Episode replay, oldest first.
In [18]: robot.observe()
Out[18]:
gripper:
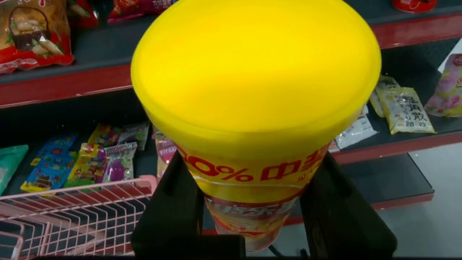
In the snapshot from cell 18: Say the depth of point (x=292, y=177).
~6.7 cm
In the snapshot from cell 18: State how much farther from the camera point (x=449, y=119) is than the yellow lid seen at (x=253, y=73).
~72.2 cm
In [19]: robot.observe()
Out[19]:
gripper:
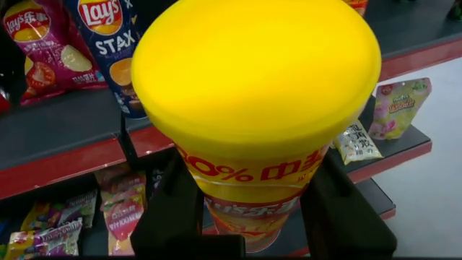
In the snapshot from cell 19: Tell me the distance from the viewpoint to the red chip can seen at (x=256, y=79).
~5.6 cm
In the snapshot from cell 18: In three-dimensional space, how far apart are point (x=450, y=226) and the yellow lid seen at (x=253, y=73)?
~141.6 cm
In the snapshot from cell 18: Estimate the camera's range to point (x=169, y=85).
~5.6 cm
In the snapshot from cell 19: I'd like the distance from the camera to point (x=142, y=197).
~71.1 cm
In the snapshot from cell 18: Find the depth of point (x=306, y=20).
~6.4 cm
